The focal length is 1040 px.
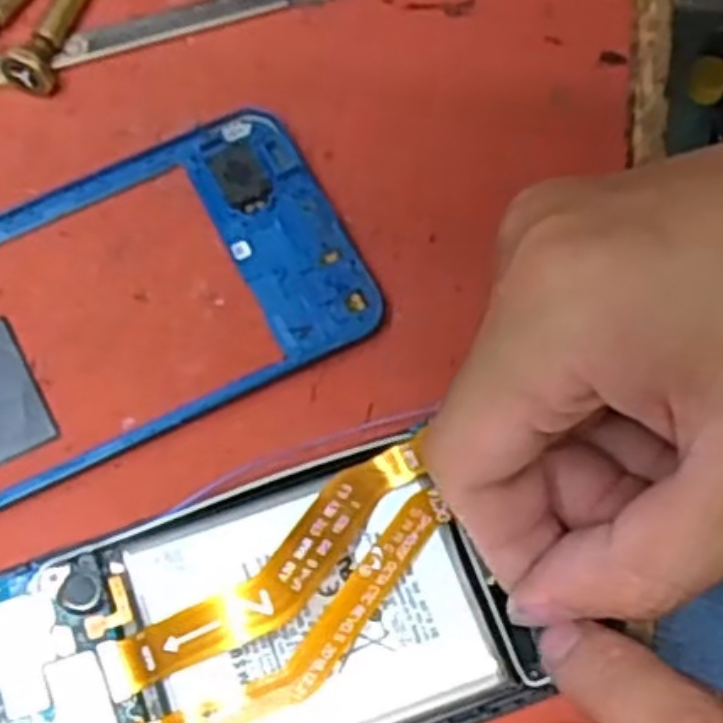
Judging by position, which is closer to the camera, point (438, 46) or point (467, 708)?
point (467, 708)

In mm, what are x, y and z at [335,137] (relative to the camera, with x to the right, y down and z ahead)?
(-7, -59, 295)

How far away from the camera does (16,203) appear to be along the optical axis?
0.286 metres

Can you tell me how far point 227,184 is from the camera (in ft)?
0.936

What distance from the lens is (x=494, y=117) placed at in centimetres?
30.0

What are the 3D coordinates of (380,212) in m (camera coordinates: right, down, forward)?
(0.005, -0.038, 0.286)

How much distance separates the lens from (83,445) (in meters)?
0.258

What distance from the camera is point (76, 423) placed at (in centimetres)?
26.1

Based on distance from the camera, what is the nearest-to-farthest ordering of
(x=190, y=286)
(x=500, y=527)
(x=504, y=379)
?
(x=504, y=379) → (x=500, y=527) → (x=190, y=286)

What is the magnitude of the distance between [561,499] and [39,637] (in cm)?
12.3

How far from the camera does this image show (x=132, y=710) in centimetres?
22.6

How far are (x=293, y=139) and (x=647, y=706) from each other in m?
0.176

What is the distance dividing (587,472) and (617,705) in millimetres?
52

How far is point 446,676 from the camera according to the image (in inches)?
8.93

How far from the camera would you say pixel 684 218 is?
0.189 m

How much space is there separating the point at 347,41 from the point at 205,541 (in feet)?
0.493

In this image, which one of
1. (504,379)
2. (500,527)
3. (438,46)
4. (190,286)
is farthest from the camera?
(438,46)

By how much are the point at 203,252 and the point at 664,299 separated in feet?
0.446

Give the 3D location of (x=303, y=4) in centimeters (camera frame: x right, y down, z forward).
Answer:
(-1.6, -9.9, 31.4)

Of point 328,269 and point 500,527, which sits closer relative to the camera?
point 500,527

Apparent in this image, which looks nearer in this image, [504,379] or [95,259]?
[504,379]

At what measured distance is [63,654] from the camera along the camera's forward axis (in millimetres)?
230

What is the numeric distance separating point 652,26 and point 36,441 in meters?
0.209
